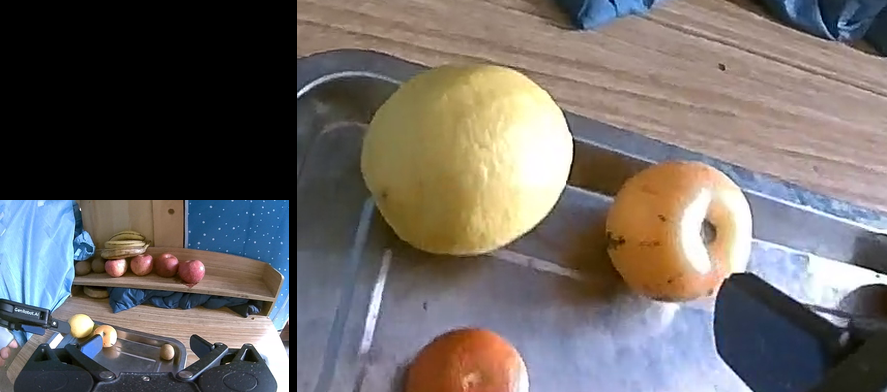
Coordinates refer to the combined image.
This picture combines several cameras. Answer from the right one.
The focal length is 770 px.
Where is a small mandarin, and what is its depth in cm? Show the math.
Position in the image: (467, 386)
Endpoints: (401, 386), (529, 386)
Size in pixels = 529 − 401 = 128 px
Actual size ≈ 3.4 cm
Depth = focal length × actual size ÷ size in pixels = 770 × 3.4 ÷ 128 = 20.5 cm
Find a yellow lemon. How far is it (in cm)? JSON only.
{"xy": [467, 160], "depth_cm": 20.2}
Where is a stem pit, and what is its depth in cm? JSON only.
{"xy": [708, 229], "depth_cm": 22.8}
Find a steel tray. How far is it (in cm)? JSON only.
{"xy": [579, 369], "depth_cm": 22.2}
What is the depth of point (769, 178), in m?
0.273
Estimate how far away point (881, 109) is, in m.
0.344
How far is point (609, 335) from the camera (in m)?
0.232
